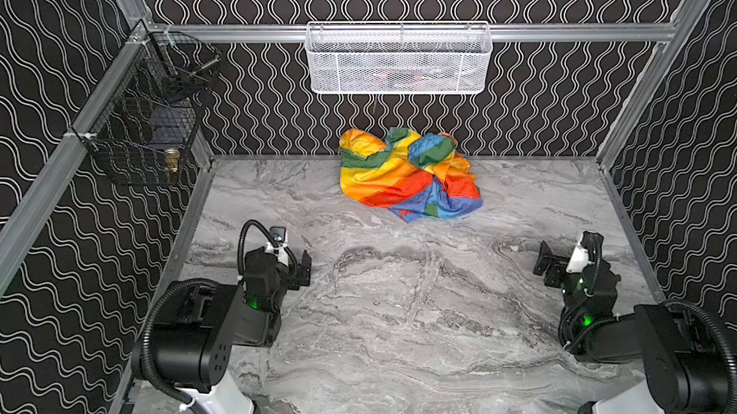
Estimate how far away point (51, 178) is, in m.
0.654
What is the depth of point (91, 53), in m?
0.785
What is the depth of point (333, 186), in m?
1.156
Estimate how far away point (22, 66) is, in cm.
62.7
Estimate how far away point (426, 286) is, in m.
0.970
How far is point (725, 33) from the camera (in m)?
0.826
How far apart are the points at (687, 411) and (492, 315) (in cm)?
48.1
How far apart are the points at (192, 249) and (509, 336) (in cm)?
77.1
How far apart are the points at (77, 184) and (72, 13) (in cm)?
29.8
